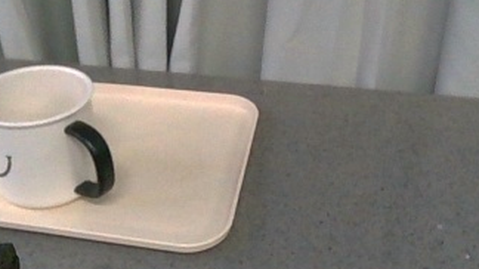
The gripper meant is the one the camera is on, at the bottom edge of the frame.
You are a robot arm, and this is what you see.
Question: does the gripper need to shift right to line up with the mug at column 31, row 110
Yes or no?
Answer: no

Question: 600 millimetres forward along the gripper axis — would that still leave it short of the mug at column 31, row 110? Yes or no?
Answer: no

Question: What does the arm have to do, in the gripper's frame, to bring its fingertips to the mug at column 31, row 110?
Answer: left 165 millimetres, down 165 millimetres and forward 368 millimetres

